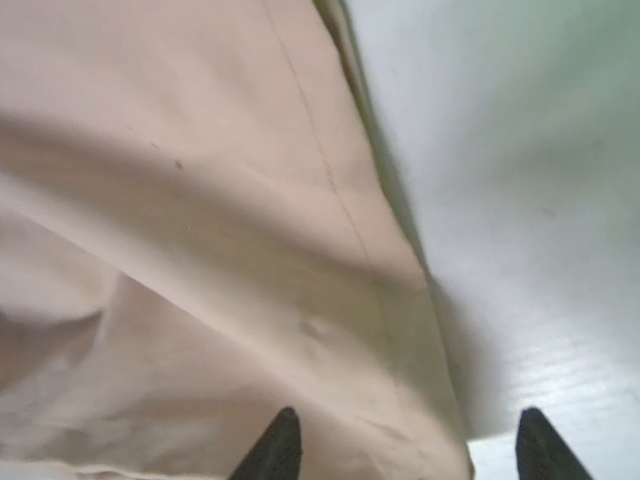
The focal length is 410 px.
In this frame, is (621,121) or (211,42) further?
(211,42)

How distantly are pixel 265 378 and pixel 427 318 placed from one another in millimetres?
76

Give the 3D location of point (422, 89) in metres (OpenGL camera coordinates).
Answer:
(0.039, 0.053, -0.144)

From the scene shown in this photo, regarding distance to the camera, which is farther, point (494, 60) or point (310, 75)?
point (310, 75)

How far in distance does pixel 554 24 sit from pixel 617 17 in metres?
0.018

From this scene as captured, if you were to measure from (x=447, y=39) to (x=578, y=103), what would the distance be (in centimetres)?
5.1

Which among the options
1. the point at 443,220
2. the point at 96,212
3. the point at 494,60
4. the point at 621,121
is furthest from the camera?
the point at 96,212

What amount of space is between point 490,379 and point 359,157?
0.094 metres

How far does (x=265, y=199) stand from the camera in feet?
0.612

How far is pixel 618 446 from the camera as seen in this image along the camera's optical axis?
12.5 centimetres

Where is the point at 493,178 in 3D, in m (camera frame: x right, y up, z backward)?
(0.062, 0.020, -0.135)

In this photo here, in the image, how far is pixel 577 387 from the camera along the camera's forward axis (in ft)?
0.427

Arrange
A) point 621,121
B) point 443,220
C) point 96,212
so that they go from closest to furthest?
1. point 621,121
2. point 443,220
3. point 96,212

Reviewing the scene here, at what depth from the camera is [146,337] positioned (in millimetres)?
225

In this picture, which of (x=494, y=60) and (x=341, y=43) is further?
(x=341, y=43)

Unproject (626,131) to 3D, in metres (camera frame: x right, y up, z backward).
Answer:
(0.094, 0.031, -0.107)

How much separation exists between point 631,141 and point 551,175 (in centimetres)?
2.6

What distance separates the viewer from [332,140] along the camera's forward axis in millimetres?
168

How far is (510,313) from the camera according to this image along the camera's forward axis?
0.140 metres

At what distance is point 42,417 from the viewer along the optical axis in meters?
0.234

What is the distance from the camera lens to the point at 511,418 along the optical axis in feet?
0.480

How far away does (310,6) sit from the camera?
16.3 cm
